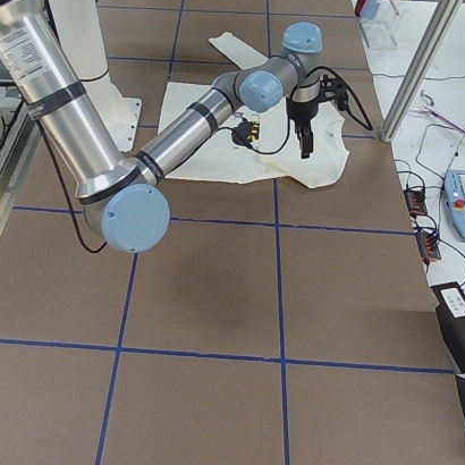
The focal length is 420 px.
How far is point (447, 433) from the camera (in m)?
0.91
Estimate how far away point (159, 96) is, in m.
1.58
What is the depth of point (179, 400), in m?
0.95
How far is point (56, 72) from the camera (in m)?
0.60
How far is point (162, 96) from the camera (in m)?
1.58
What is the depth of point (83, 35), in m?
1.15
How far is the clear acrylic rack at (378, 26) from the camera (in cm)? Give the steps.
True size ≈ 21.4 cm
Endpoints: (378, 1), (378, 50)
Apparent size = 50 - 1 = 49 px
Distance = focal length * true size / apparent size = 420 * 21.4 / 49 = 183.4 cm
